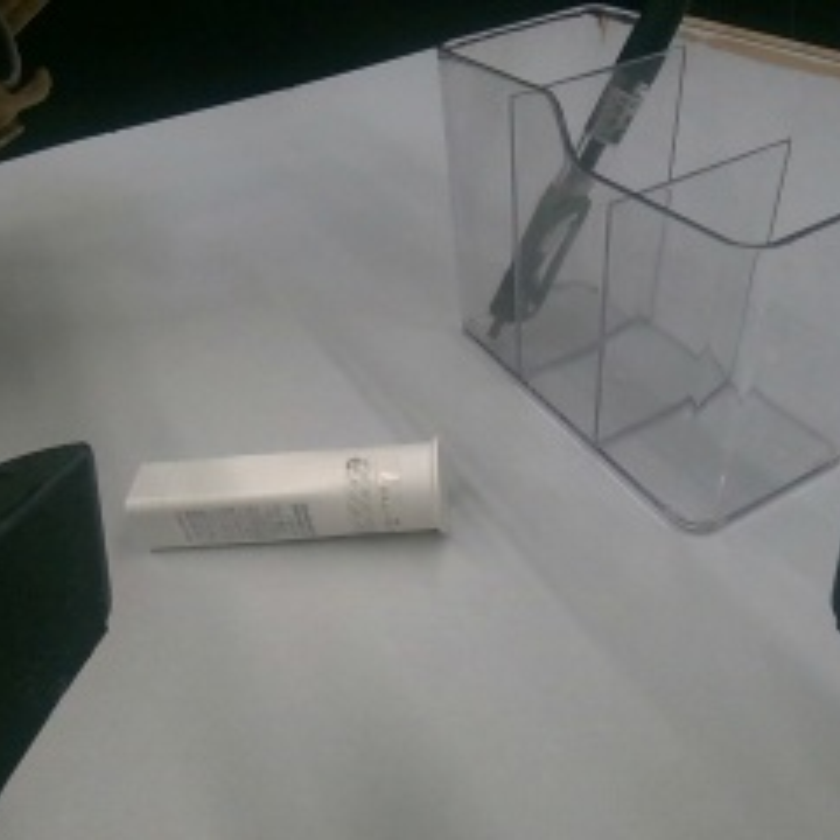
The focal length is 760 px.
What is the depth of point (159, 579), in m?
0.213
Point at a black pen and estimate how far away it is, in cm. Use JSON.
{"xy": [561, 211], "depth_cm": 19.7}
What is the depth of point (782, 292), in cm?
15.8
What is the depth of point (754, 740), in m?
0.160
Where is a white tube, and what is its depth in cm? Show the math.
Pixel: (278, 498)
Opposite edges: (127, 508), (438, 485)
Size in the image = sqrt((438 - 127)**2 + (508 - 485)**2) = 312 px
Actual size ~ 8.6 cm
Distance = focal length * actual size / size in the image = 760 * 8.6 / 312 = 20.9 cm
